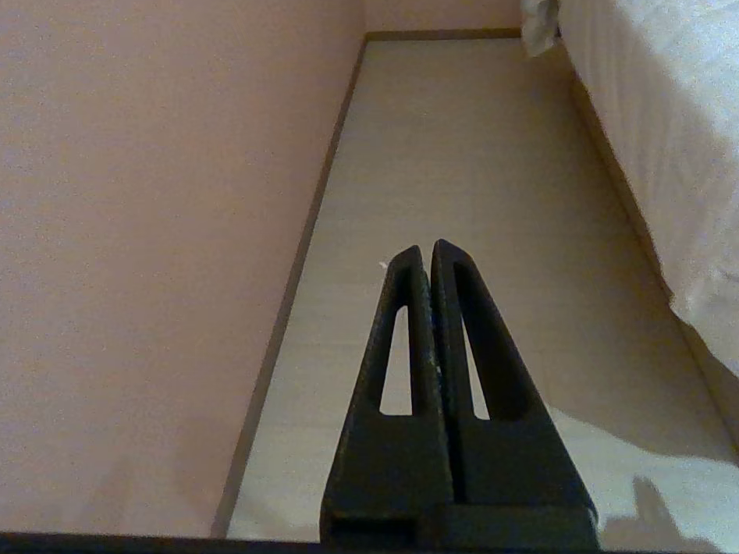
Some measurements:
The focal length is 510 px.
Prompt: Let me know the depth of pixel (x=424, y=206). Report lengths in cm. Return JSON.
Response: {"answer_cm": 138.8}

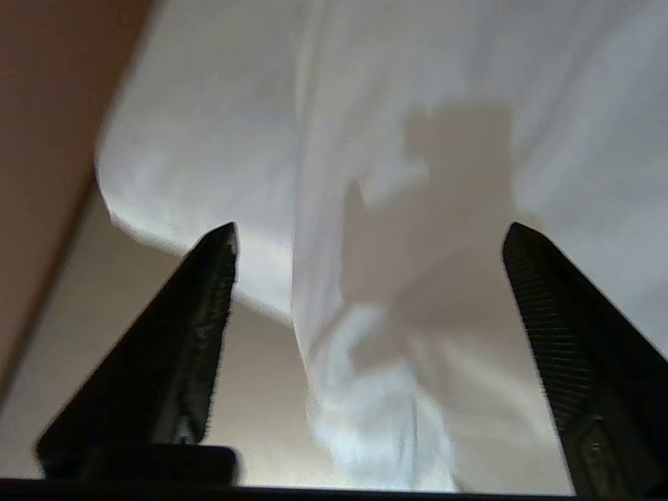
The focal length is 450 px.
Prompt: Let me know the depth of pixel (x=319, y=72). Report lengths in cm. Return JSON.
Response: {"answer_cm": 49.5}

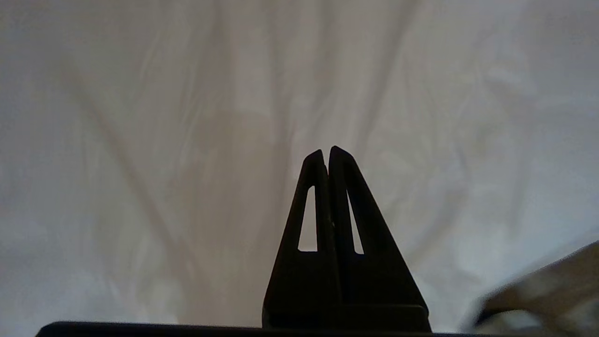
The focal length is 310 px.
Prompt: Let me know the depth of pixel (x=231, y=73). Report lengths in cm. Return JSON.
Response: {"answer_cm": 34.2}

